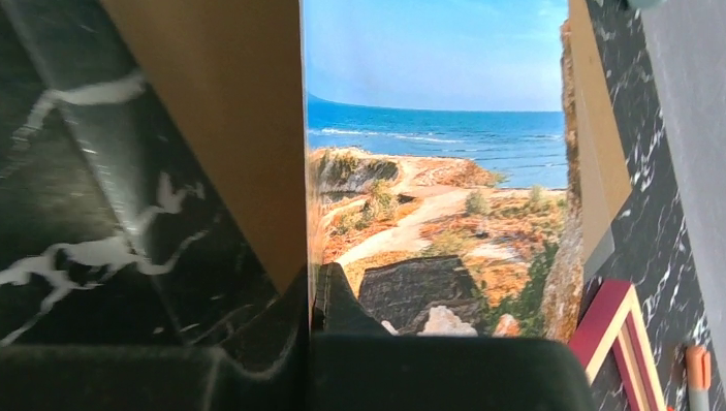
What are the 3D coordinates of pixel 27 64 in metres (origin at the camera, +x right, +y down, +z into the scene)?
(-0.093, -0.039, 0.120)

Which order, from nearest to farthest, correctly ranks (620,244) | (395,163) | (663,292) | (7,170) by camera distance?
1. (7,170)
2. (395,163)
3. (620,244)
4. (663,292)

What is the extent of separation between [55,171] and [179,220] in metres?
0.038

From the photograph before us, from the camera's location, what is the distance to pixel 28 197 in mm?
120

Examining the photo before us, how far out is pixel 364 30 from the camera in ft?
0.642

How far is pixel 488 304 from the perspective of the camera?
0.785 feet

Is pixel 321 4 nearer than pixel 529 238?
Yes

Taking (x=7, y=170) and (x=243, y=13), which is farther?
(x=243, y=13)

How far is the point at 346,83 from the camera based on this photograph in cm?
19.0

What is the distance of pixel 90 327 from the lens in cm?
12.9

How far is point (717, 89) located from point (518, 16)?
28.8cm

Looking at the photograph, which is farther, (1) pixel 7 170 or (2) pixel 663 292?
(2) pixel 663 292

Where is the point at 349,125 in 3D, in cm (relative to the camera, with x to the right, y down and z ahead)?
(-0.6, -3.4, 19.0)

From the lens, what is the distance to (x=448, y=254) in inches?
8.74

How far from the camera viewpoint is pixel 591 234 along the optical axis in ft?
1.081

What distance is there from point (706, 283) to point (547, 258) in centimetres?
40.1

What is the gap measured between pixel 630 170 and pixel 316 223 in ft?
1.088

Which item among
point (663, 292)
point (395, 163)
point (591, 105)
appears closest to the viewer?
point (395, 163)

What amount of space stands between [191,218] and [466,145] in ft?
0.470

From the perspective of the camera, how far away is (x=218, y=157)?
153mm

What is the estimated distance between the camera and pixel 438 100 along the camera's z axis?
222mm

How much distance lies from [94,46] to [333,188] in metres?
0.095

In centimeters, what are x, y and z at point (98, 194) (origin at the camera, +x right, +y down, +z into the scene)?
(-8.0, -0.3, 13.1)
